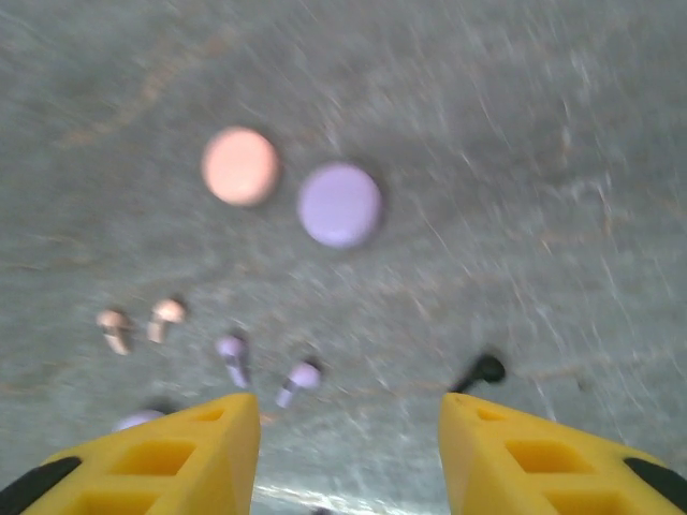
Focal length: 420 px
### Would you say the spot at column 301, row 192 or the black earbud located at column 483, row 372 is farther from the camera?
the spot at column 301, row 192

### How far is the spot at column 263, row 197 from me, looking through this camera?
28.0 cm

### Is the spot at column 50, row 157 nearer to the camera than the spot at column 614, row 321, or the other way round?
the spot at column 614, row 321

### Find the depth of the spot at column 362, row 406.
24.4 cm

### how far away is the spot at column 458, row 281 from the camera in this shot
23.6 cm

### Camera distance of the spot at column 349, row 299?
25.4 cm

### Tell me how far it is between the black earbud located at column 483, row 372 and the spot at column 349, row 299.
8.6 cm

